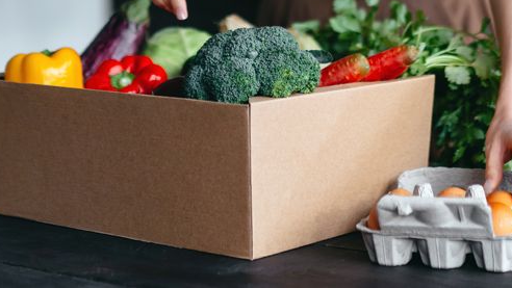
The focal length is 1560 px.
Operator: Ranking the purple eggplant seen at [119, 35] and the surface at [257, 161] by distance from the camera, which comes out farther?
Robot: The purple eggplant seen at [119, 35]
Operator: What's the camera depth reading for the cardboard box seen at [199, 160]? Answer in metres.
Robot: Roughly 1.47 m
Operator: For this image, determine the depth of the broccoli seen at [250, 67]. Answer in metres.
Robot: Roughly 1.46 m
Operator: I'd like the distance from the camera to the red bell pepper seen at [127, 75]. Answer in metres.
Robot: Roughly 1.66 m
